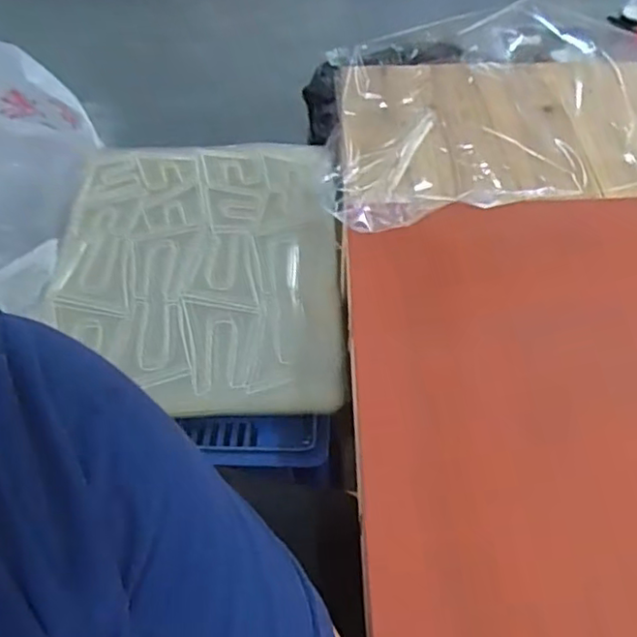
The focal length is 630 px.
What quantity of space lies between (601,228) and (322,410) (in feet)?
1.353

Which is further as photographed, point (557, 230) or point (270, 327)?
point (270, 327)

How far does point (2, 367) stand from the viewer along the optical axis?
18.2 centimetres

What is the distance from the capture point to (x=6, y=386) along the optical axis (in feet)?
0.587

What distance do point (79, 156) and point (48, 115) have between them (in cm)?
29.2

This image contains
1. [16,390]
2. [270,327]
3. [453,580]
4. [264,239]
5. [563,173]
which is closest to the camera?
[16,390]

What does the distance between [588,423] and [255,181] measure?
801 mm

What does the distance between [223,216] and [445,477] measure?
674 millimetres

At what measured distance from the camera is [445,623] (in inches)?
19.81

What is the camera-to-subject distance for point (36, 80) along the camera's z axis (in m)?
1.285

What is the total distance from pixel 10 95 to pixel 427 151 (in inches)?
42.62

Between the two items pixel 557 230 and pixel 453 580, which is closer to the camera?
pixel 453 580

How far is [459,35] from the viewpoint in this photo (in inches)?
36.48

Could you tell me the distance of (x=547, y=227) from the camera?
2.322 feet

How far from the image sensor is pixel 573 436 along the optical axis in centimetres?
52.0

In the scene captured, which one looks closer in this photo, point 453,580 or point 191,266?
point 453,580

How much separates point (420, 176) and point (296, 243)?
0.285 metres

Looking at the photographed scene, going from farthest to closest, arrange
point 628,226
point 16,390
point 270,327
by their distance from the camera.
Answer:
point 270,327 → point 628,226 → point 16,390

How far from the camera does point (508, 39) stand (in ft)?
3.073

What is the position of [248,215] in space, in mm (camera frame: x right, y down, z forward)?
(-122, -179, 1094)

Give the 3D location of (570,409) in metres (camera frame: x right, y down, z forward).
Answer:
(0.208, 0.076, 0.522)

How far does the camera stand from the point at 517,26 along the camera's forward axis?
0.908 metres

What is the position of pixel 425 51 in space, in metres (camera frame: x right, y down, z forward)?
(0.162, -0.403, 0.956)
